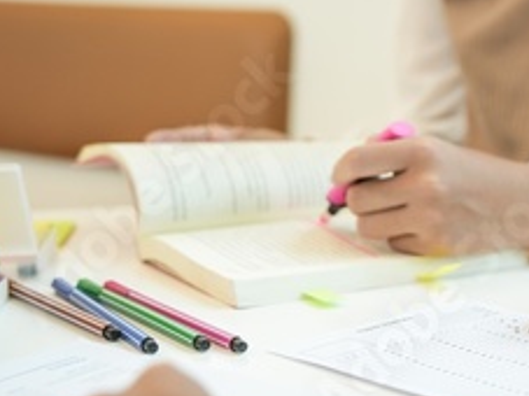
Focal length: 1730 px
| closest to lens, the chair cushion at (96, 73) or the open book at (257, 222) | The open book |
